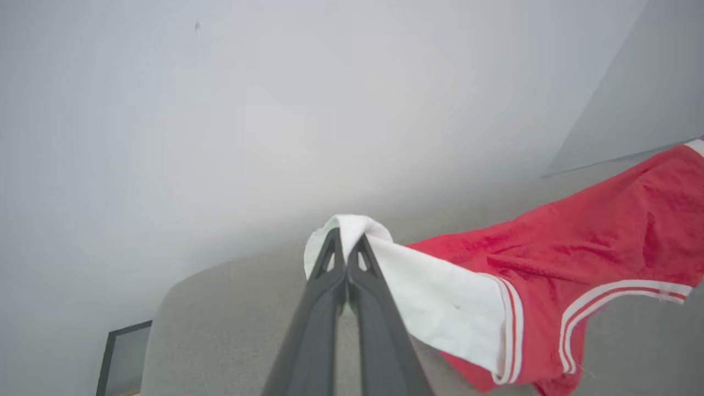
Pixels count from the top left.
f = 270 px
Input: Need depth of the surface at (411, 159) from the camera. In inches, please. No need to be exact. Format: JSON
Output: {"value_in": 21}
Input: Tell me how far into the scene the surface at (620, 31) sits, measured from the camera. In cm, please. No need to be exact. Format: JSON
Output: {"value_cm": 46}
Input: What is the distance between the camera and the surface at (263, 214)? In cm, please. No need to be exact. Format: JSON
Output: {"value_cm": 54}
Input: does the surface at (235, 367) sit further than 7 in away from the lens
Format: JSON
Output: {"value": true}
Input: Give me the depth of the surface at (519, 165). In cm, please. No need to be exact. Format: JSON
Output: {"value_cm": 66}
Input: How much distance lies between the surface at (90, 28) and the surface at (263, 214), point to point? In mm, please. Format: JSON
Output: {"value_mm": 365}
